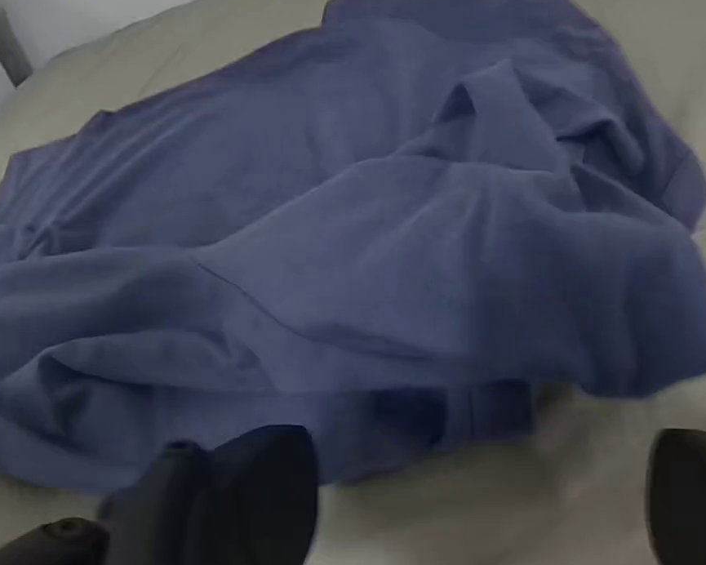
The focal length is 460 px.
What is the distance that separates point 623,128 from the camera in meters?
0.206

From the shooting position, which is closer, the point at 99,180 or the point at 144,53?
the point at 99,180

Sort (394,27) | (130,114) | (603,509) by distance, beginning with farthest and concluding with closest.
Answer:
1. (130,114)
2. (394,27)
3. (603,509)

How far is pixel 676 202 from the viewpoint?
144 mm

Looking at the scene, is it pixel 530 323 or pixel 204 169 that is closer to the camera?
pixel 530 323

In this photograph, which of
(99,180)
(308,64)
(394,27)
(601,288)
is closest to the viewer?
(601,288)

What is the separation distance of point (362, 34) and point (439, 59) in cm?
6.7

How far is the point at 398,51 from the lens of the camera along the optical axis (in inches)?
10.17

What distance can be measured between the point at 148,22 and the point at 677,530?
3.465 feet

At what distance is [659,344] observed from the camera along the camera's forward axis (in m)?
0.133

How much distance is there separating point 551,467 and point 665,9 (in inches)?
13.15

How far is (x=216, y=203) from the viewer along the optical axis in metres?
0.254

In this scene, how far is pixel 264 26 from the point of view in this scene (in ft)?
1.548

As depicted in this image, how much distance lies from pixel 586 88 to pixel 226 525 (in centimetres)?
28.5

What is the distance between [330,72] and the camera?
0.286m

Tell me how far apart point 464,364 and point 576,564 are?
77mm

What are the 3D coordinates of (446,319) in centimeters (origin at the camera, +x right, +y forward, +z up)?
(3.2, 16.1, -1.3)

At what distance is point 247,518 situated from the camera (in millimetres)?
106

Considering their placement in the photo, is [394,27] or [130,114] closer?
[394,27]

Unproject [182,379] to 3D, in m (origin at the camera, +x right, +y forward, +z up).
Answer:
(-0.088, 0.229, -0.049)

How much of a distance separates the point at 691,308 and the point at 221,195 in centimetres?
23.6

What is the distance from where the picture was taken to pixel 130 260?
0.258 metres

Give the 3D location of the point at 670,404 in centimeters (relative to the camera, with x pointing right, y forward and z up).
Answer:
(9.4, 11.7, -4.1)
